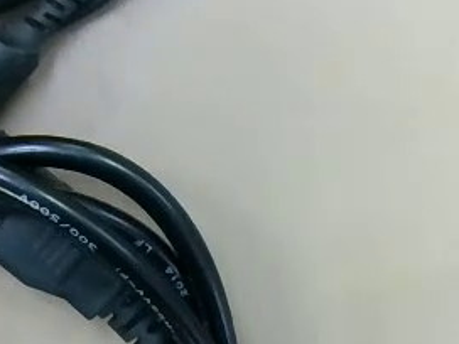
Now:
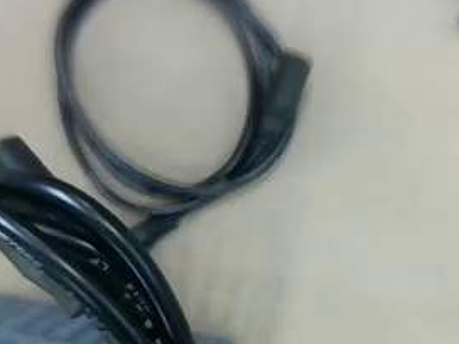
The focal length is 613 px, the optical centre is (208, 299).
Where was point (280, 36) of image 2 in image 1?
out of view
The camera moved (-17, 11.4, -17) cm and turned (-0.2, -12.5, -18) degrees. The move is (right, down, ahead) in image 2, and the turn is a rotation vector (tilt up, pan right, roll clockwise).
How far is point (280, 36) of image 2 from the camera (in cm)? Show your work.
Match in image 1: out of view, so can't triangulate
Depth by eye ≈ 33.9 cm
